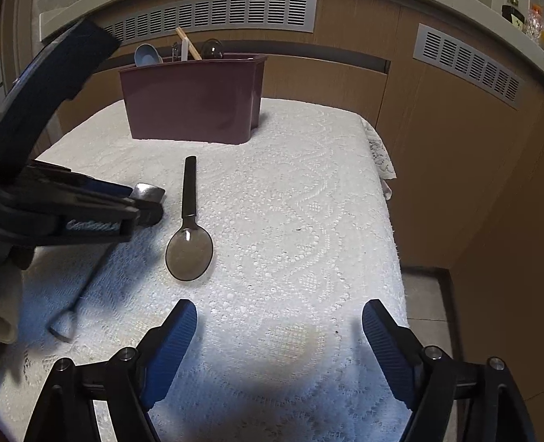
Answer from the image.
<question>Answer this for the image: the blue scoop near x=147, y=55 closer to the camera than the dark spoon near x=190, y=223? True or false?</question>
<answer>False</answer>
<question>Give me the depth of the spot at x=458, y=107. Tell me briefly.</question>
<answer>37.2 centimeters, roughly.</answer>
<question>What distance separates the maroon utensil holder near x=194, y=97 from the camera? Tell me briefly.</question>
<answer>Estimated at 25.6 centimeters.</answer>
